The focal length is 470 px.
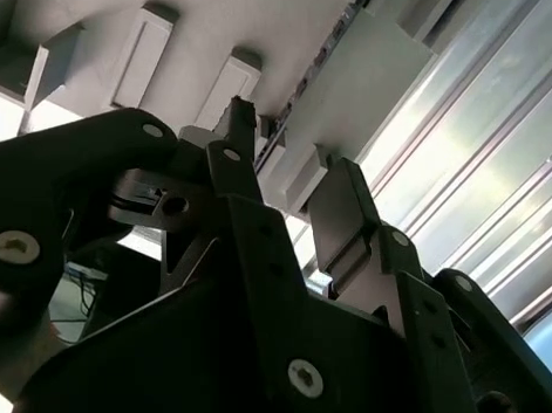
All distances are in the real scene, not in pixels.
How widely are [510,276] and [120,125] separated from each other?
0.30 metres

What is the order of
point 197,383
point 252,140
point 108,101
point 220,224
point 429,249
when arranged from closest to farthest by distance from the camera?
point 197,383 < point 220,224 < point 252,140 < point 108,101 < point 429,249

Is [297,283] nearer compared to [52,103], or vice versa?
[297,283]

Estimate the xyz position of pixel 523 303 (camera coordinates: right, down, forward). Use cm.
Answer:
(17.7, 6.9, 34.2)

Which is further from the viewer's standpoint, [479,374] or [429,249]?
[429,249]

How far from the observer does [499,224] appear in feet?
0.99

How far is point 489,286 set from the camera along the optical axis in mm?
332

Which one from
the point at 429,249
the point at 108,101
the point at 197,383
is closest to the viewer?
the point at 197,383

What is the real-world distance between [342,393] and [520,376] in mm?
50

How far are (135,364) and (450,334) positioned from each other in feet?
0.20

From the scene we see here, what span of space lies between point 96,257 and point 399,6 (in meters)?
1.09

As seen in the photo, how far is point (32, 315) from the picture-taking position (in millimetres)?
67

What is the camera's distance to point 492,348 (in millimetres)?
110

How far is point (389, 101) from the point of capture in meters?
0.25

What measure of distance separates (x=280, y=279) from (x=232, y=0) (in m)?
0.17

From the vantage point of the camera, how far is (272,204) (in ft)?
0.93

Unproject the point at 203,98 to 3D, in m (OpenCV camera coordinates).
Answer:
(-0.039, -0.057, 0.242)

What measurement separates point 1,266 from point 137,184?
0.04 m

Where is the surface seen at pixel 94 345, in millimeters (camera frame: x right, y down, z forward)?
(-25, 19, 64)

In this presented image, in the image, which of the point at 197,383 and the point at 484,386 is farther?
the point at 484,386

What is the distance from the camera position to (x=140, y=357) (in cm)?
6.5

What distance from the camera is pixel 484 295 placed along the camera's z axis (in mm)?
127

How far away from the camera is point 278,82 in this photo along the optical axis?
0.24 meters
